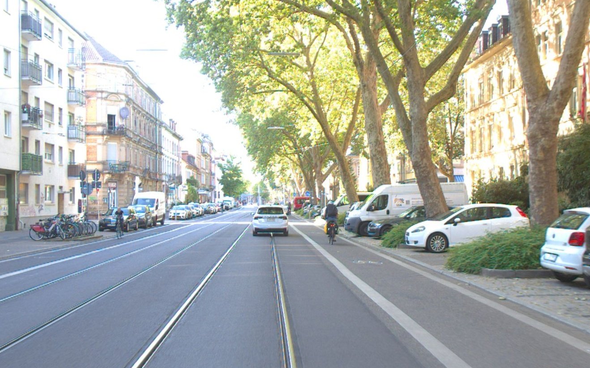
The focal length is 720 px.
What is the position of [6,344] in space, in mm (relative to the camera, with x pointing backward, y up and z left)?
(-8040, -1717, 3226)

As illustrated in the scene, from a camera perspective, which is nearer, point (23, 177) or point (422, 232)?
point (422, 232)

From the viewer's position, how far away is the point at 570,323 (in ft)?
32.5

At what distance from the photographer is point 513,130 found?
51.2m

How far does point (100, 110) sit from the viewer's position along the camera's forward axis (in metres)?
73.1

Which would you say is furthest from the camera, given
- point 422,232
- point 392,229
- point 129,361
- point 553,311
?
point 392,229

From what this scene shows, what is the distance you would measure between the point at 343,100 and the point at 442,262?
3381cm

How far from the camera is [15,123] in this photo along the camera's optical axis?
42.3 m

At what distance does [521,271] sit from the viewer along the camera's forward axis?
15.1m

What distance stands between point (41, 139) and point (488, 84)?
33.2m

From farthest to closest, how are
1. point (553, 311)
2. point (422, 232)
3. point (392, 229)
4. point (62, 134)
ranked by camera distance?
point (62, 134), point (392, 229), point (422, 232), point (553, 311)

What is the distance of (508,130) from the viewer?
51.6 metres

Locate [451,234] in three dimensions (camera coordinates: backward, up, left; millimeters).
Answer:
(-23147, -1551, -5001)

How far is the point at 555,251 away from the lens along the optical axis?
536 inches

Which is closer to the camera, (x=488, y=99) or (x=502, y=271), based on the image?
(x=502, y=271)

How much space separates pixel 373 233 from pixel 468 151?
31716mm

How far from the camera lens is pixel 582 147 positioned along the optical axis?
28.8 m

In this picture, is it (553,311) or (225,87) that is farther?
(225,87)

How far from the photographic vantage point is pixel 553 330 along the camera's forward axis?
9.24 m

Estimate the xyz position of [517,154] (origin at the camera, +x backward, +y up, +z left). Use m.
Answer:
(-49.72, 1.90, -15.21)

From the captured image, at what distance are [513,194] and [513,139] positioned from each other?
8381 mm

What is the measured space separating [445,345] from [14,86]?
39.6m

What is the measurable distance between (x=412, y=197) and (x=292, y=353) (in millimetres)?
28201
